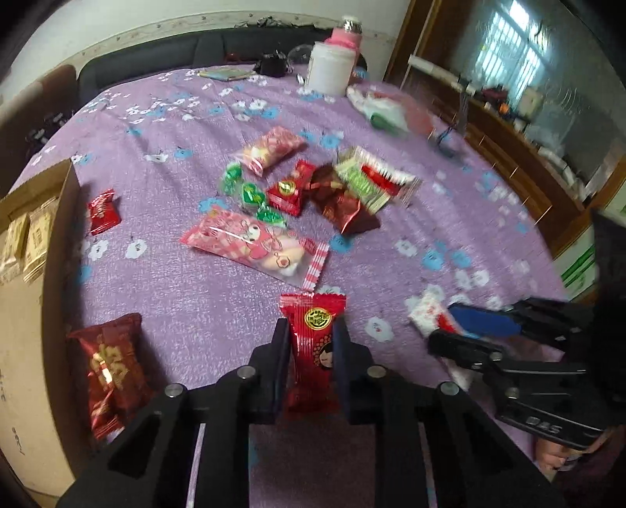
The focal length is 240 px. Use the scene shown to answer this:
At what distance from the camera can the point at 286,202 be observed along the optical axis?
18.4 cm

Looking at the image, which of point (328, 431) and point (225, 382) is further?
point (328, 431)

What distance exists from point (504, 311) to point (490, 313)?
0.011 metres

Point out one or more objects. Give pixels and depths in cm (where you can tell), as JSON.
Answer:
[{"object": "white tub", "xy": [331, 68], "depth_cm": 33.5}, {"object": "pink packet", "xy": [254, 245], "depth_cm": 14.8}, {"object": "cardboard box", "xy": [23, 345]}, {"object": "dark red packet", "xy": [109, 367]}, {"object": "red snack packet", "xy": [313, 344], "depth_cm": 11.5}]

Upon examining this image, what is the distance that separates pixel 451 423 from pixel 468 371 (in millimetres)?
125

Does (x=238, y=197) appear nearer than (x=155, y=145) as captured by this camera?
Yes

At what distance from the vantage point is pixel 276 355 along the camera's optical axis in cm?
9.1

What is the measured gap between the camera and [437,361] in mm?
144

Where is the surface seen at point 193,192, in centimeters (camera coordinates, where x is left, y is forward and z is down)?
(10.3, 18.7, -6.2)

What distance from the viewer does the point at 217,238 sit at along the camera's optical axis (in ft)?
0.485

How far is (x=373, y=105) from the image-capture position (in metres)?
0.349

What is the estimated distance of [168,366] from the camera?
0.112 meters

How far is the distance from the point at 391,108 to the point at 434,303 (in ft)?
1.179

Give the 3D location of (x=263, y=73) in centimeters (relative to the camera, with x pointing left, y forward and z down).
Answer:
(10.8, 41.4, -43.3)

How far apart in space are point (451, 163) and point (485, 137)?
29.00 inches

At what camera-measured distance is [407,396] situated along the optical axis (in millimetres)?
64

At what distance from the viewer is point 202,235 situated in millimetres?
147

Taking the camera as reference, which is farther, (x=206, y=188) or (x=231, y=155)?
(x=231, y=155)
